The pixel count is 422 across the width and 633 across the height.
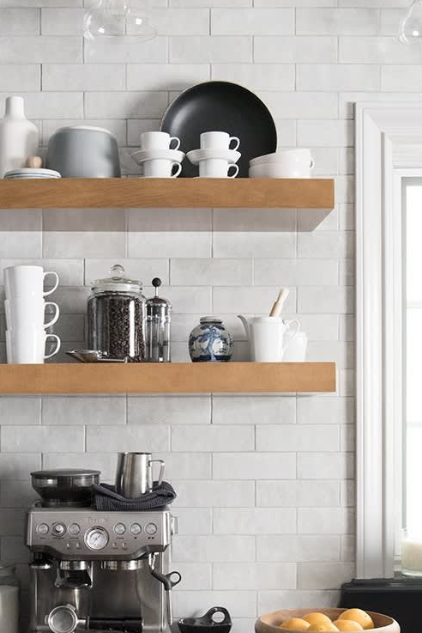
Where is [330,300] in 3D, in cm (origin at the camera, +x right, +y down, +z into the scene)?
(32, -4, 246)

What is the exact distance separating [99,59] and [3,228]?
0.51 m

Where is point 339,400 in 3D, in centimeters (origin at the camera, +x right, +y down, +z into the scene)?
(34, 23, 243)

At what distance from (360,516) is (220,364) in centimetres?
59

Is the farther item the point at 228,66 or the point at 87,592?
the point at 228,66

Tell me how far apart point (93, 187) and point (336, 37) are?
81cm

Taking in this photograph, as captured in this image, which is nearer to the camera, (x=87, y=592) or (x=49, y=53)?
(x=87, y=592)

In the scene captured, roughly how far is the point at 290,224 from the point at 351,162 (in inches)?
10.0

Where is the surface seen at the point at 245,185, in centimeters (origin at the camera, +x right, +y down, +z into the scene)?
(8, -31, 221)

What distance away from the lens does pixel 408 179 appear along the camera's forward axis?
103 inches

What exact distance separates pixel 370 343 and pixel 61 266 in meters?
0.84

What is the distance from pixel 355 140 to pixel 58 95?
2.60 ft

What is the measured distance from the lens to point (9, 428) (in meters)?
2.35

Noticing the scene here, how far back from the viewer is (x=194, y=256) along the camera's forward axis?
8.00ft

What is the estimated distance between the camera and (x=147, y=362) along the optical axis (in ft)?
7.41

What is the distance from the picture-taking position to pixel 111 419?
2.37 meters

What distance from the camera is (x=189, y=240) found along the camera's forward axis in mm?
2444

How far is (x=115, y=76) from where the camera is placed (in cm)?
246

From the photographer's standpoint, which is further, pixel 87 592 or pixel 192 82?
pixel 192 82

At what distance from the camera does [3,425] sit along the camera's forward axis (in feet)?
7.71

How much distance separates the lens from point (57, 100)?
2446 mm
